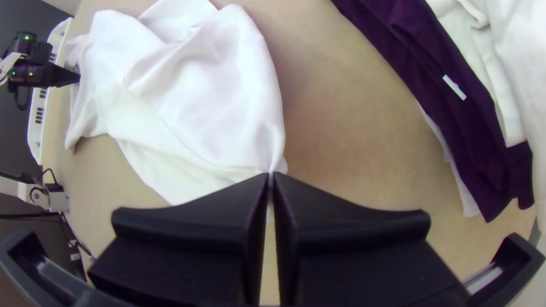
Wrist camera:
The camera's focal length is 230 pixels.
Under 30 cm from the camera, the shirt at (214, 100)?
Yes.
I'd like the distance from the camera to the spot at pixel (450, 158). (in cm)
17.4 cm.
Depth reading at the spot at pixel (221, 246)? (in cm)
3.9 cm.
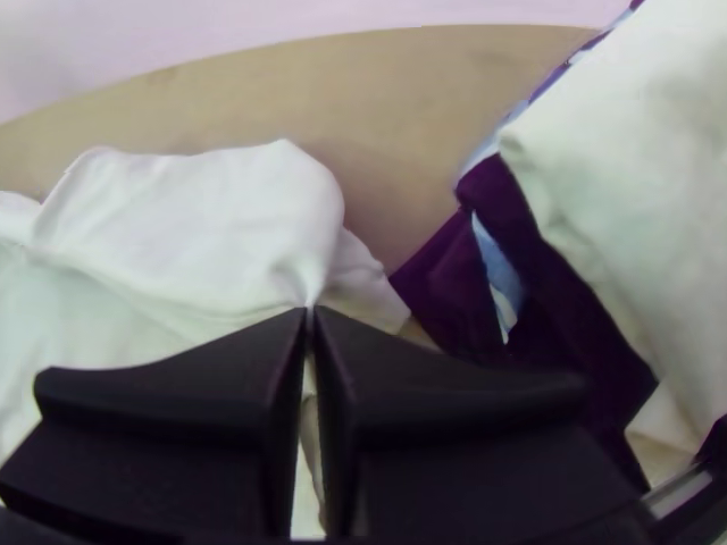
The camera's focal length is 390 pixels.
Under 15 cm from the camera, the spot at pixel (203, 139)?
No.
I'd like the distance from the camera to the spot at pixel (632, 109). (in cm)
6.6 cm.
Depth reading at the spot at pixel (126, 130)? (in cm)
30.1 cm.
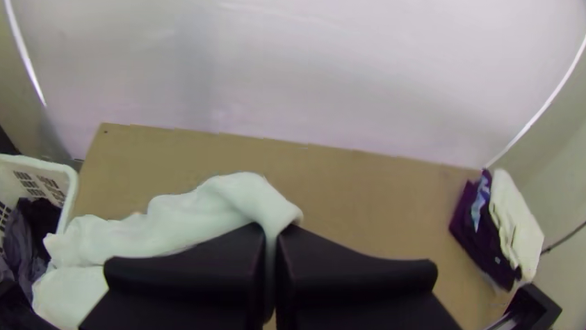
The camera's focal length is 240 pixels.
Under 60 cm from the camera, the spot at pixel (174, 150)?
Yes.
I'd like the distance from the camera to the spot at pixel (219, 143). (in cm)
46.8 cm.
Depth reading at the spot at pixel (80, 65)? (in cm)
39.1 cm.
